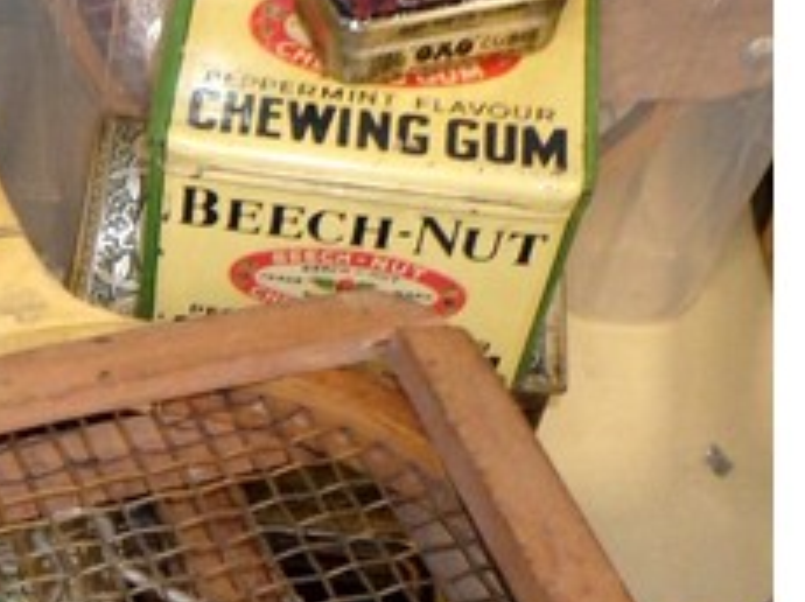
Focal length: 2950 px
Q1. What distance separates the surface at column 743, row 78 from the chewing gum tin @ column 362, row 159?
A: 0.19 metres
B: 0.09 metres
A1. A: 0.19 metres

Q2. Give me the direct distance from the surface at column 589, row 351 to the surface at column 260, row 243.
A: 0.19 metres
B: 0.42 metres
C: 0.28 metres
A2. C: 0.28 metres

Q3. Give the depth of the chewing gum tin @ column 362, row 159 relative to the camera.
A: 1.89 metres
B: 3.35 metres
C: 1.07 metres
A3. C: 1.07 metres

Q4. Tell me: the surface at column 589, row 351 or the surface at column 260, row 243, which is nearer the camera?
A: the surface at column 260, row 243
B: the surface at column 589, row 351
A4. A: the surface at column 260, row 243

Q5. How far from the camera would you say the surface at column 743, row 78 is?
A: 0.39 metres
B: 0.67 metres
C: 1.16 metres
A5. C: 1.16 metres

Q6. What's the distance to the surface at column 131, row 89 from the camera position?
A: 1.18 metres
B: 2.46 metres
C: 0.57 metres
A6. A: 1.18 metres

